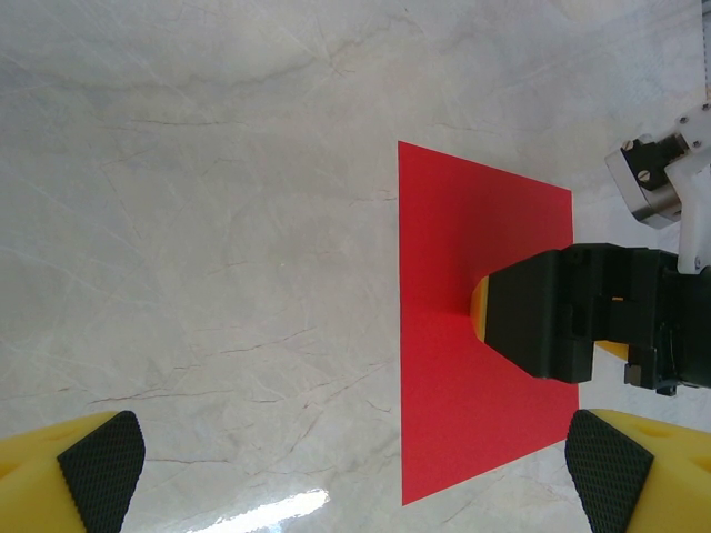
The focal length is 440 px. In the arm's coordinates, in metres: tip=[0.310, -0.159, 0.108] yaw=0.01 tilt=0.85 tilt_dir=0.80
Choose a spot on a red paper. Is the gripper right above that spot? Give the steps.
Red paper: at (474, 219)
Spot straight below the gripper: (200, 384)
Gap right in the picture ≈ 0.166 m
Gap up in the picture ≈ 0.083 m
Picture right, in the arm's axes = (cos(yaw), sin(yaw)) = (cos(0.01), sin(0.01)) = (1.000, 0.010)
Picture up, in the arm's axes = (-sin(yaw), cos(yaw)) = (-0.010, 1.000)
Move = gap right × picture right + gap up × picture up = 0.166 × (1.000, 0.010) + 0.083 × (-0.010, 1.000) = (0.165, 0.085) m
Goal = tip + move = (0.310, -0.159) + (0.165, 0.085) = (0.475, -0.074) m
Length of the move = √(0.165² + 0.085²) = 0.186 m
Lined up (within 0.02 m)? 0.186 ≥ 0.02, so no
